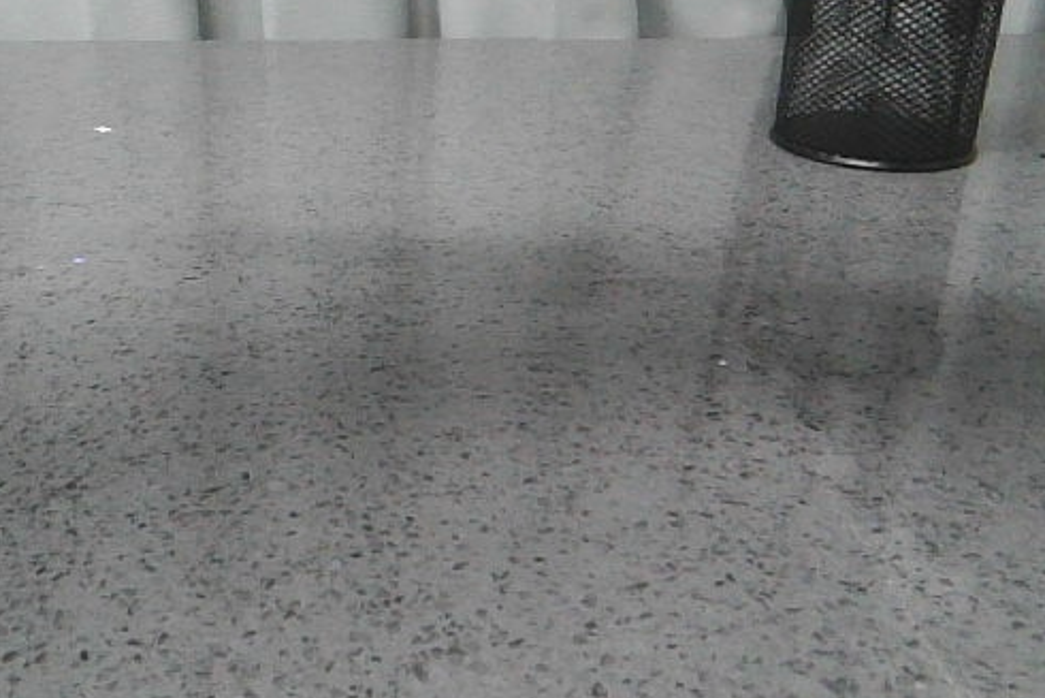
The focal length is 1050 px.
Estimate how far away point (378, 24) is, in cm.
67.5
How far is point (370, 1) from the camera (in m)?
0.67
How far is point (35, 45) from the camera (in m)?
0.71
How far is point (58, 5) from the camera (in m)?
0.70
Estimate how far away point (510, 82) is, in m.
0.69
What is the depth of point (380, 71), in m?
0.69
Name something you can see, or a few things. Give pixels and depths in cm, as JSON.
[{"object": "black mesh pen bucket", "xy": [894, 75], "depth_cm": 40.9}]
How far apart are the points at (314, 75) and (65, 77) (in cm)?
17.8
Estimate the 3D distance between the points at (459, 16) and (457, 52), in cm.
2.3
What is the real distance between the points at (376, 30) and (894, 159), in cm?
35.1
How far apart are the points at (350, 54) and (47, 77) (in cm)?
21.4
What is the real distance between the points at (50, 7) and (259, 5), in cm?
14.1
